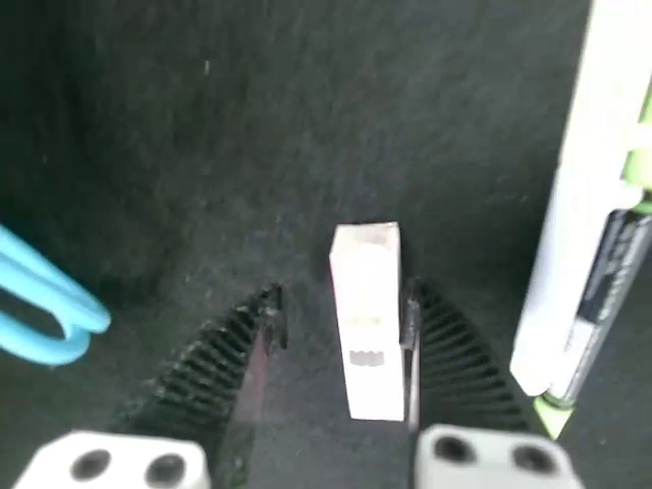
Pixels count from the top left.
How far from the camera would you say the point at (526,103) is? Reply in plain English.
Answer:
105 mm from the camera.
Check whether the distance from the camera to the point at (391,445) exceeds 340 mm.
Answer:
No.
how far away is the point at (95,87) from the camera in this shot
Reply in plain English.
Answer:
About 108 mm.
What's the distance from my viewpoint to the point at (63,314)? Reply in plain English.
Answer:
Its depth is about 113 mm.
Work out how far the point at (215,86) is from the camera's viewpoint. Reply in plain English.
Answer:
Roughly 107 mm from the viewpoint.
